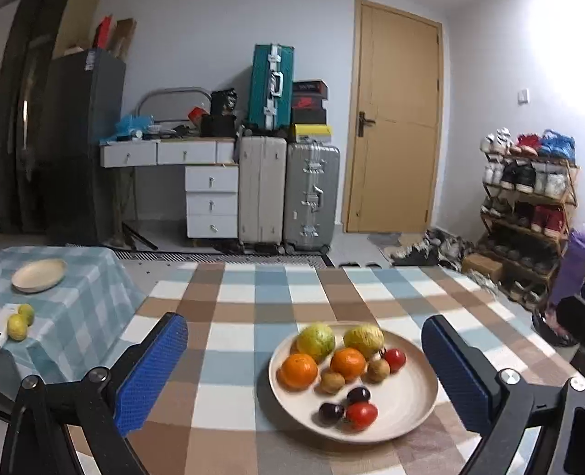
**Question:** Which one is less deep in the scene, the full shoe rack at (527, 217) or the side table at (78, 313)?
[a] the full shoe rack
[b] the side table
**Answer:** [b] the side table

**Question:** Which one is farther, camera-wise: the surface at (125, 83) or the wooden door at (397, 116)?
[a] the surface at (125, 83)
[b] the wooden door at (397, 116)
**Answer:** [b] the wooden door at (397, 116)

**Question:** Please determine how far apart the round cream plate at (408, 398) and the wooden door at (397, 116) are.
[a] 523 cm
[b] 89 cm
[c] 161 cm
[d] 290 cm
**Answer:** [d] 290 cm

**Question:** Quick check: how far is the checked tablecloth at (238, 313) from the side table at (78, 313)?
[a] 57 cm
[b] 27 cm
[c] 117 cm
[d] 240 cm
**Answer:** [a] 57 cm

**Question:** By what amount is the checked tablecloth at (238, 313) deeper than the round cream plate at (408, 398)?
[a] 4 cm
[b] 20 cm
[c] 11 cm
[d] 6 cm
**Answer:** [b] 20 cm

**Question:** Depth of the surface at (369, 25) from the viewer?
[a] 226 cm
[b] 115 cm
[c] 59 cm
[d] 30 cm
**Answer:** [a] 226 cm

